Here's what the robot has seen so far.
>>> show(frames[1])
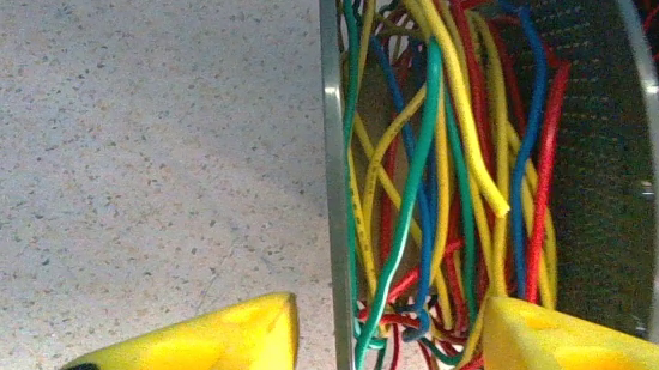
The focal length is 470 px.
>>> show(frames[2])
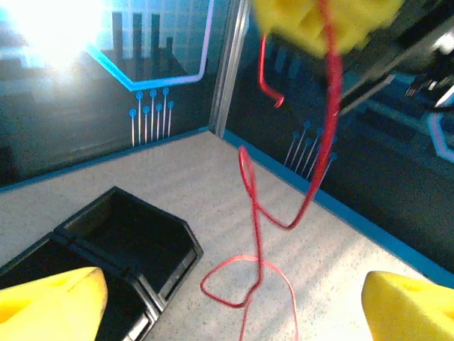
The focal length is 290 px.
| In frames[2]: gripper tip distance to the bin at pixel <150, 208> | 388 mm |
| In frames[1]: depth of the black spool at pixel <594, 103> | 111 mm |
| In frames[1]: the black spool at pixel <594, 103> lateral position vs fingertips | right by 49 mm |
